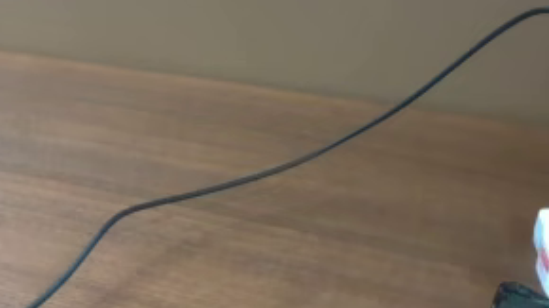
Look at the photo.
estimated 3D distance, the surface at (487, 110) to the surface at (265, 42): 8.9 inches
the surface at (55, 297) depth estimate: 14.0 inches
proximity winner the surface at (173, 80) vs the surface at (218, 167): the surface at (218, 167)
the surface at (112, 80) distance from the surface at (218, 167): 7.8 inches
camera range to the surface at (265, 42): 24.8 inches
